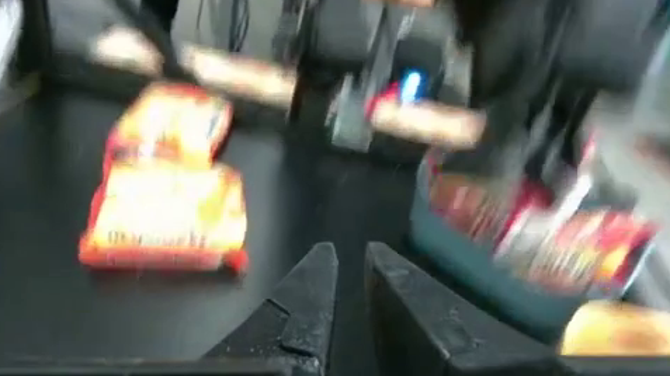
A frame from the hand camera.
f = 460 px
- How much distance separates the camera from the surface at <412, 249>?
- 46.9 centimeters.
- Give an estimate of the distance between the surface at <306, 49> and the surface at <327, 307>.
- 46.7 centimeters.
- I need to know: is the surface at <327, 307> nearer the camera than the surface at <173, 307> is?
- Yes.
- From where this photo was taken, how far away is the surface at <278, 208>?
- 47.4 centimeters.
